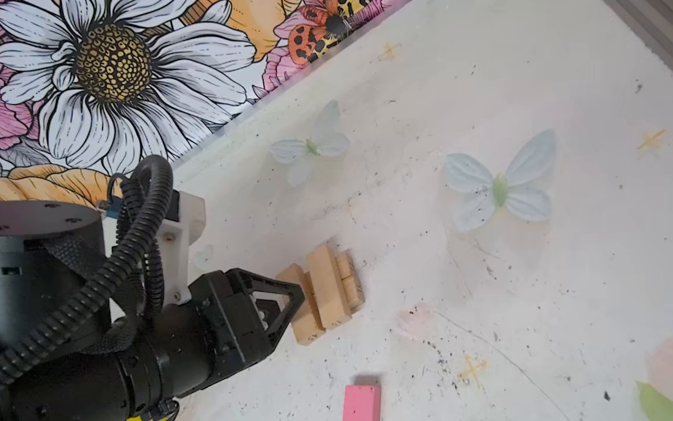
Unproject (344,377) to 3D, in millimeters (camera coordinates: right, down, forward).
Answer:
(9, 145, 353)

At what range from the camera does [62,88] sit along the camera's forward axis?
56.8cm

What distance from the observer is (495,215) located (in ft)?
1.13

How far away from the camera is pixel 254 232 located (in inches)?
19.49

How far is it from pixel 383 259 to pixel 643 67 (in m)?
0.28

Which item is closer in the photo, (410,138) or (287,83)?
(410,138)

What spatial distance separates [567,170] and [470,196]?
8.5 cm

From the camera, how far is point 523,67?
39.9cm

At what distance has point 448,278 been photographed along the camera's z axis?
1.124ft

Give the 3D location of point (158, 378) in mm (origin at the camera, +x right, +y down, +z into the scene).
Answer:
(-106, 97, 247)

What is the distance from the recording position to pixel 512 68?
1.329ft

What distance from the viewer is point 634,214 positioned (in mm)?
285

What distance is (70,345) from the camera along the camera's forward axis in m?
0.20

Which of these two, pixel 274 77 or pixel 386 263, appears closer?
pixel 386 263

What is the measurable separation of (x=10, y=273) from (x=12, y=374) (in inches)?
1.58

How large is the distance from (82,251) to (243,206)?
32.3 centimetres

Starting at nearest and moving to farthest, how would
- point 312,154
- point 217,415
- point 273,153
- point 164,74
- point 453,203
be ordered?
point 453,203
point 217,415
point 312,154
point 273,153
point 164,74

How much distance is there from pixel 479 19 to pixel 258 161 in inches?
12.25

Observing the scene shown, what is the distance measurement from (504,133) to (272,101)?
0.35 m

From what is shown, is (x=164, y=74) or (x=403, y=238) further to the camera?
(x=164, y=74)

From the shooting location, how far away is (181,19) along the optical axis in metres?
0.54

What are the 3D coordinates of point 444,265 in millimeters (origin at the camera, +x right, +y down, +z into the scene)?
(100, 48, 350)

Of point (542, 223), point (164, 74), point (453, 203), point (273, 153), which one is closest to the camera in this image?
point (542, 223)
